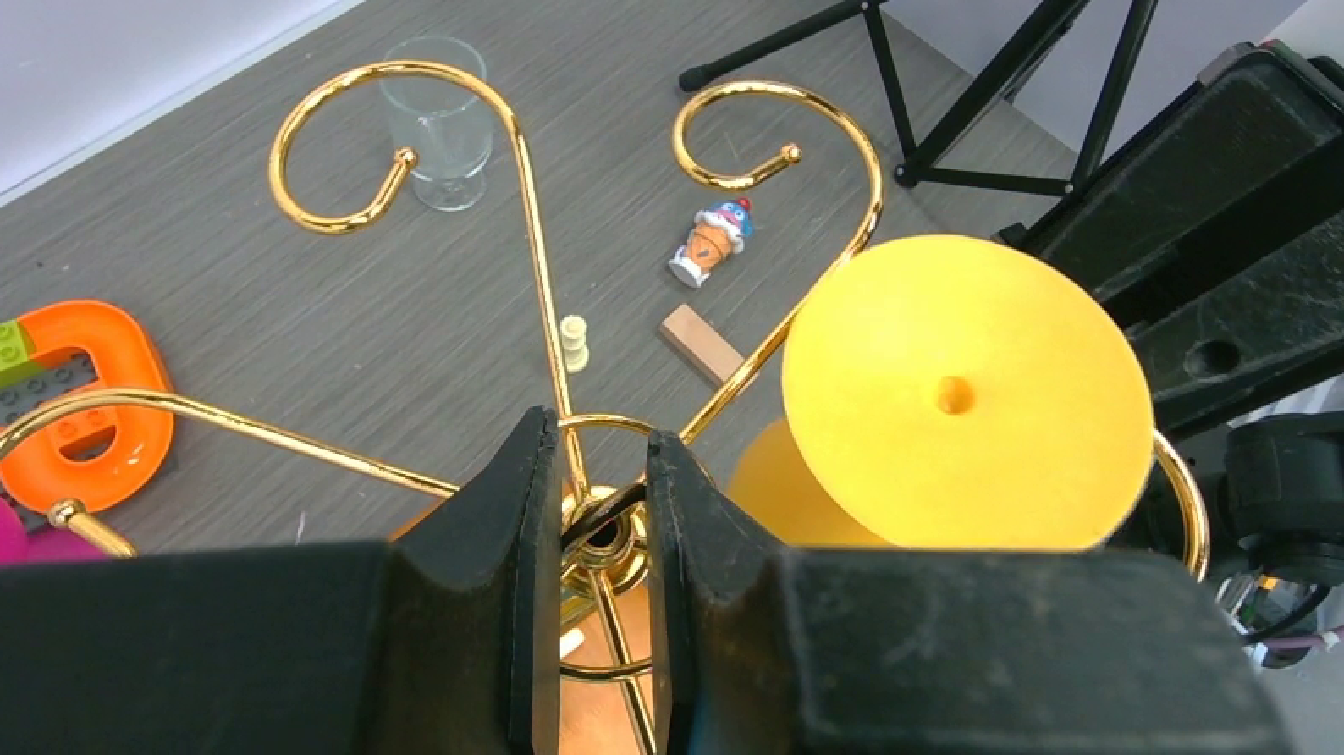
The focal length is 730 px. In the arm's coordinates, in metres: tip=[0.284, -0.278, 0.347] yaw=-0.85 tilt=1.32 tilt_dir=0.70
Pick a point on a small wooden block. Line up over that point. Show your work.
Small wooden block: pixel (688, 332)
Spot straight below the gripper: (561, 613)
Gap right in the picture: about 0.082 m
Gap up in the picture: about 0.189 m
Picture right, in the arm's axes = (cos(yaw), sin(yaw)) = (cos(-0.85), sin(-0.85)) = (0.660, -0.751)
Picture up, in the arm's axes = (-sin(yaw), cos(yaw)) = (0.751, 0.660)
Move = gap right * picture right + gap up * picture up = 0.082 * (0.660, -0.751) + 0.189 * (0.751, 0.660) = (0.196, 0.063) m
New position = tip + move = (0.284, -0.278) + (0.196, 0.063) = (0.480, -0.215) m
Length of the move = sqrt(0.196^2 + 0.063^2) = 0.206 m
Lined up before moving (within 0.02 m)? 0.206 >= 0.02, so no
